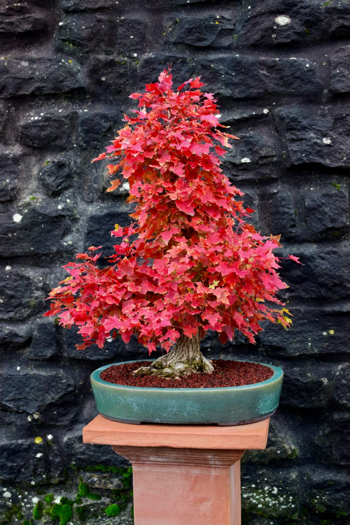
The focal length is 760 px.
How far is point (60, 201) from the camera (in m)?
2.234
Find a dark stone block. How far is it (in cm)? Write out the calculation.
Pixel: (259, 76)
Edges: (198, 69), (320, 80)
Apparent size = √((320 − 198)² + (80 − 69)²) = 122 px
Real size ≈ 35.1 cm
Distance = focal length × real size ÷ apparent size = 760 × 35.1 ÷ 122 = 218.7 cm
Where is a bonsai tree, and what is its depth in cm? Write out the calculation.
Pixel: (175, 239)
Edges: (169, 374), (181, 84)
Apparent size = √((181 − 169)² + (374 − 84)²) = 290 px
Real size ≈ 66.7 cm
Distance = focal length × real size ÷ apparent size = 760 × 66.7 ÷ 290 = 174.8 cm
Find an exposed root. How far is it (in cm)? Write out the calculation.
Pixel: (178, 361)
Edges: (133, 372), (202, 355)
Apparent size = √((202 − 133)² + (372 − 355)²) = 71 px
Real size ≈ 17.1 cm
Distance = focal length × real size ÷ apparent size = 760 × 17.1 ÷ 71 = 183.0 cm
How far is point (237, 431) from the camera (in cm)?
162.3
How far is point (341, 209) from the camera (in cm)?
214.6
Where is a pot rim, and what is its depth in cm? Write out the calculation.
Pixel: (205, 389)
Edges: (90, 378), (282, 376)
Apparent size = √((282 − 90)² + (378 − 376)²) = 192 px
Real size ≈ 44.6 cm
Distance = focal length × real size ÷ apparent size = 760 × 44.6 ÷ 192 = 176.5 cm
